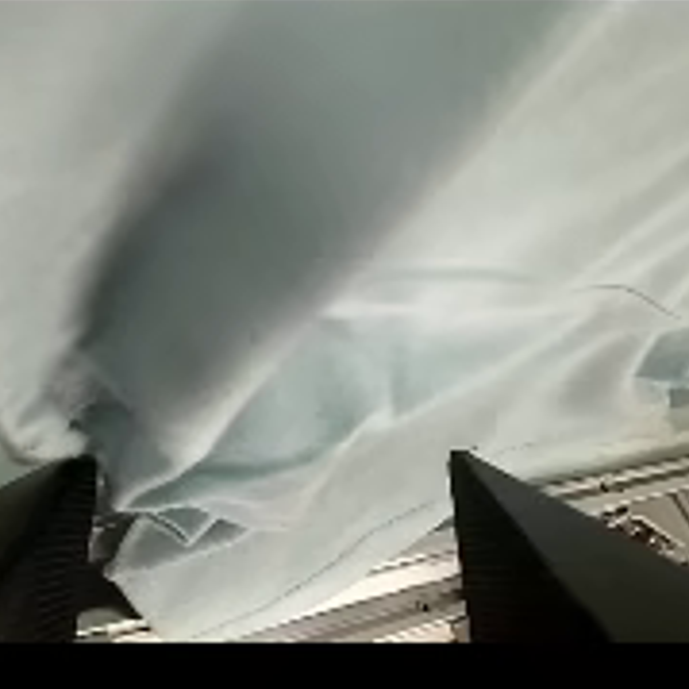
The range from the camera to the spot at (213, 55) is 5 in.
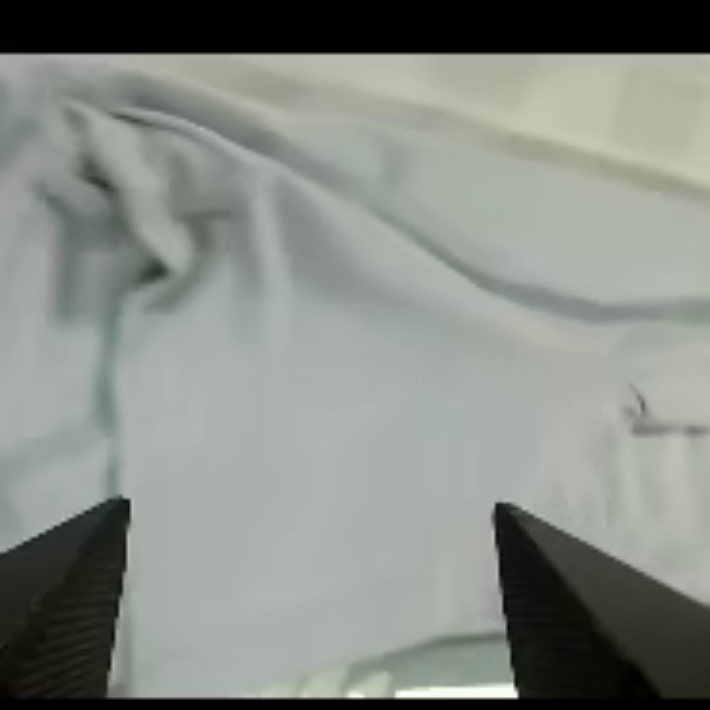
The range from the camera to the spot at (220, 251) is 11 in.
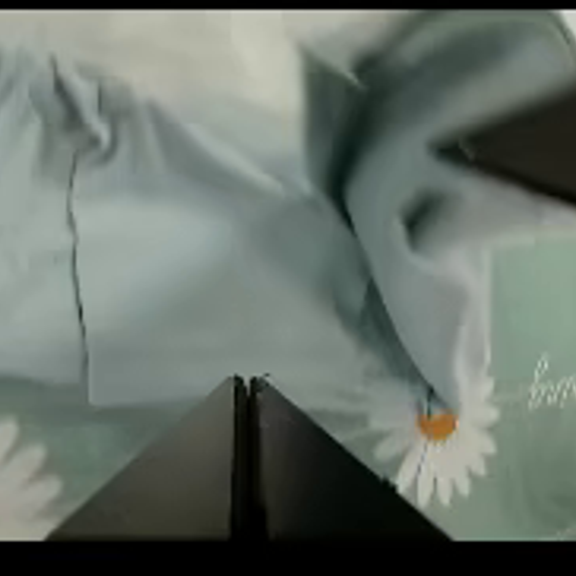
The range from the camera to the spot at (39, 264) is 15 in.
